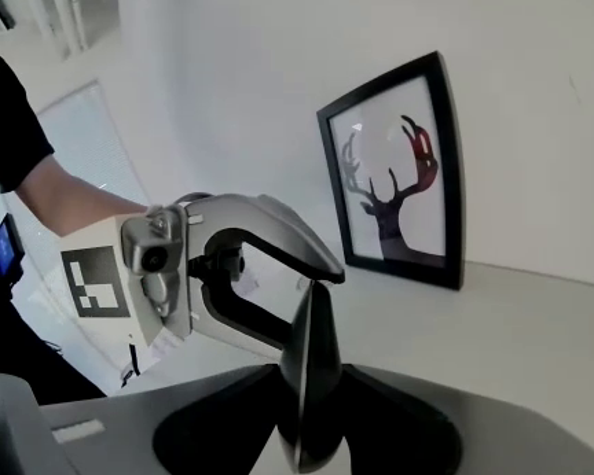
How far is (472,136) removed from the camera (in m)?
0.137

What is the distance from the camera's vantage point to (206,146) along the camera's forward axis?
0.612 metres

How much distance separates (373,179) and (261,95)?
25.7 centimetres

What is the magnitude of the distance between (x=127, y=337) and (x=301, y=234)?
146 millimetres

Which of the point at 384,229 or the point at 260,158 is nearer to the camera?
the point at 384,229

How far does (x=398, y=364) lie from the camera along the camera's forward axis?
0.422ft

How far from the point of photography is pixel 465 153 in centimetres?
14.7

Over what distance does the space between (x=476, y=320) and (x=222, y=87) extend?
0.590m

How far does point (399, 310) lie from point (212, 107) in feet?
1.998

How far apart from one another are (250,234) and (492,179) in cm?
20.2

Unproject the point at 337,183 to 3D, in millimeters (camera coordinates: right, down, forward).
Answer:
(51, -70, 262)

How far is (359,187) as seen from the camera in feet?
0.778

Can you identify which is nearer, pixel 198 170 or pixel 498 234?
pixel 498 234

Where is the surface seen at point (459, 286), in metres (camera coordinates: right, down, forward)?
(0.155, 0.042, 0.162)

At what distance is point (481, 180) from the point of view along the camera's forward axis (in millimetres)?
145

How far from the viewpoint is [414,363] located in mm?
124

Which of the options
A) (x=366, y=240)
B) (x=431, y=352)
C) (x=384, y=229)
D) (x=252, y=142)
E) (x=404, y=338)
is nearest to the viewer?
(x=431, y=352)

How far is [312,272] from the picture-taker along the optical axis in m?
0.130

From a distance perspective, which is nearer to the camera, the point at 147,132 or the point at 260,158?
the point at 260,158

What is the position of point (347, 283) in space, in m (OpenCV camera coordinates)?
(0.063, 0.058, 0.252)

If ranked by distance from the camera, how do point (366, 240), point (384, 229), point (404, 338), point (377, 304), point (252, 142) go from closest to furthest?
point (404, 338)
point (377, 304)
point (384, 229)
point (366, 240)
point (252, 142)

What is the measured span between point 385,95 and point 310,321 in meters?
0.208

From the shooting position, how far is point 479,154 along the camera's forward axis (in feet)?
0.453
